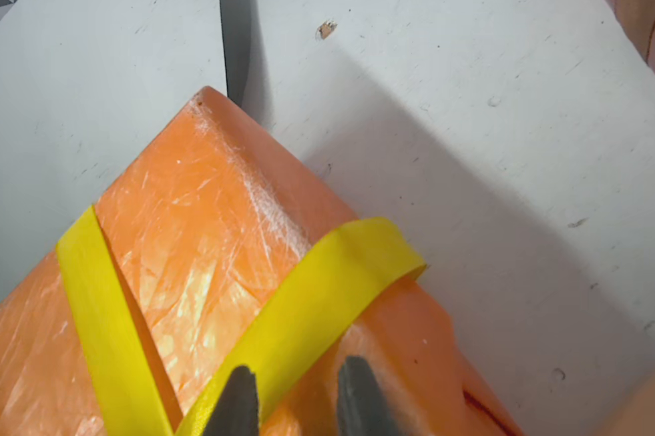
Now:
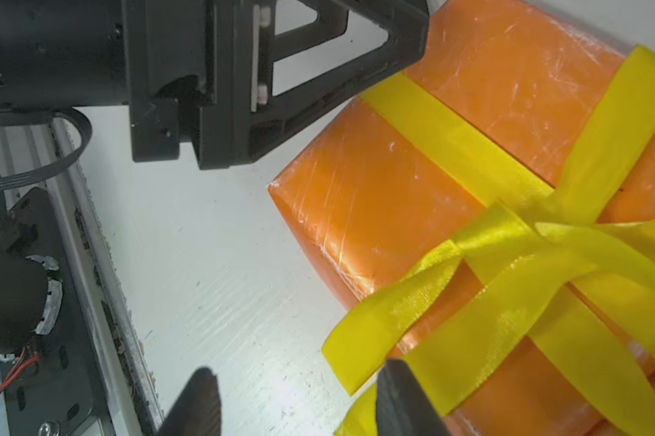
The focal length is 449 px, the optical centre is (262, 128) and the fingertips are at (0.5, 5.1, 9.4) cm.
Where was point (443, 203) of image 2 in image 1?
[84, 428]
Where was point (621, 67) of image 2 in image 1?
[293, 270]
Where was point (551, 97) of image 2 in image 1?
[219, 299]
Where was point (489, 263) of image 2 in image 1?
out of view
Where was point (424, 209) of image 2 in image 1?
[65, 432]
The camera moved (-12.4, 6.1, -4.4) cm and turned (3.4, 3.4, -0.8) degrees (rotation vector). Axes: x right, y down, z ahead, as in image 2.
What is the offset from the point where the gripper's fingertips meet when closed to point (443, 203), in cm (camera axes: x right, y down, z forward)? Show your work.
Same point in image 1: (84, 428)
Lens distortion: small
Without the rotation = (84, 428) rotated by (-3.4, -3.4, 0.8) degrees = (39, 474)
Parallax in x = 39 - 443 = -404 px
Pixels from centre = 39 - 262 = -223 px
Depth = (focal length * move right - pixels from centre * move ahead) / parallax = (449 * (-12.4) - (-223) * (-4.4)) / (-404) = (-5567.6 - 981.2) / (-404) = -6548.8 / (-404) = 16.2 cm
Right of the camera ~ 6.5 cm
Down from the camera ~ 2.5 cm
From the fingertips = (right, down, depth) - fingertips = (6.5, 2.5, 16.2) - (0.5, 5.1, 9.4) = (6.0, -2.6, 6.8) cm
Would closing now pinch that exact spot? no
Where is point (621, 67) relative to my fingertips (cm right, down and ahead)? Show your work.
Same point in image 1: (293, 270)
Lens distortion: small
Without the rotation = (293, 270) rotated by (-3.4, -3.4, 0.8) degrees = (264, 300)
Parallax in x = 264 - 621 = -357 px
Pixels from centre = 264 - 262 = 2 px
Depth = (focal length * move right - pixels from centre * move ahead) / parallax = (449 * (-12.4) - 2 * (-4.4)) / (-357) = (-5567.6 - (-8.8)) / (-357) = -5558.8 / (-357) = 15.6 cm
Right of the camera = (x - centre x) * depth / focal length = (621 - 262) * 15.6 / 449 = 12.5 cm
Down from the camera = (y - centre y) * depth / focal length = (67 - 128) * 15.6 / 449 = -2.1 cm
From the fingertips = (right, down, depth) - fingertips = (12.5, -2.1, 15.6) - (0.5, 5.1, 9.4) = (12.0, -7.2, 6.2) cm
Would closing now pinch that exact spot? no
